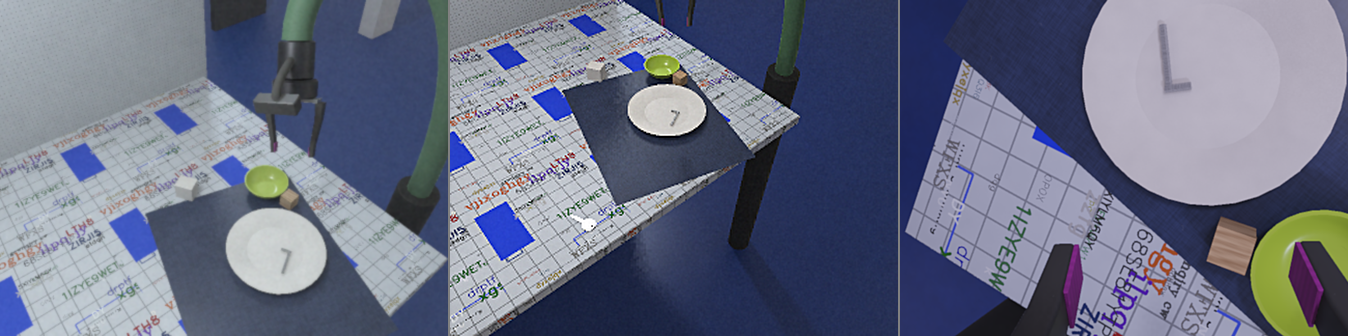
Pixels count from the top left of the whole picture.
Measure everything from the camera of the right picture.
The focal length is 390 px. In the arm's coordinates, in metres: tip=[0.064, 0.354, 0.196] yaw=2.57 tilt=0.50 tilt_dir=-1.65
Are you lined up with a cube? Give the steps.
Cube: pixel (1232, 245)
Going straight down, the gripper lands at: (1226, 176)
Error right in the picture ≈ 0.006 m
Error up in the picture ≈ -0.048 m
Picture right, in the arm's axes = (cos(yaw), sin(yaw)) = (cos(2.57), sin(2.57)) = (-0.841, 0.541)
Picture up, in the arm's axes = (-sin(yaw), cos(yaw)) = (-0.541, -0.841)
Move = error right × picture right + error up × picture up = 0.006 × (-0.841, 0.541) + (-0.048) × (-0.541, -0.841) = (0.021, 0.044) m
Target = tip + move = (0.064, 0.354) + (0.021, 0.044) = (0.085, 0.398) m
Length of the move = √(0.021² + 0.044²) = 0.049 m
Lined up (within 0.02 m)? 0.049 ≥ 0.02, so no
